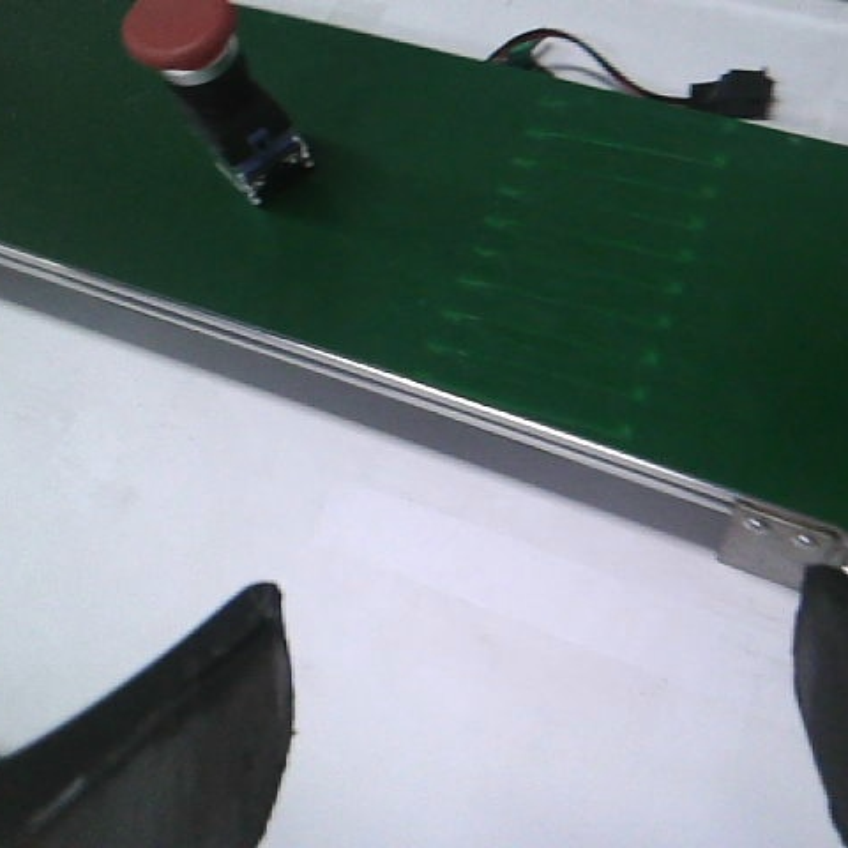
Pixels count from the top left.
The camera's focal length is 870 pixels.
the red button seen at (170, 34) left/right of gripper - left
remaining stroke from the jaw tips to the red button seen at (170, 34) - 0.19 m
